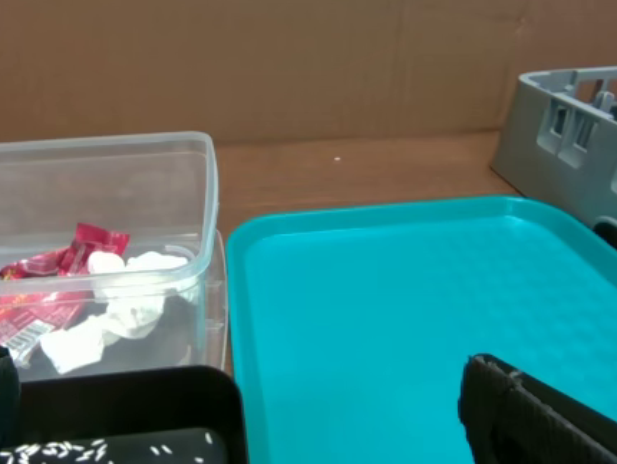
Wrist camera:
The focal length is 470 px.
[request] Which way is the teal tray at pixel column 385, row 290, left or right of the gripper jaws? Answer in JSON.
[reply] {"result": "right"}
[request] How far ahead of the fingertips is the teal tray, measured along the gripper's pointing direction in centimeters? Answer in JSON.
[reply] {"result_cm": 22.3}
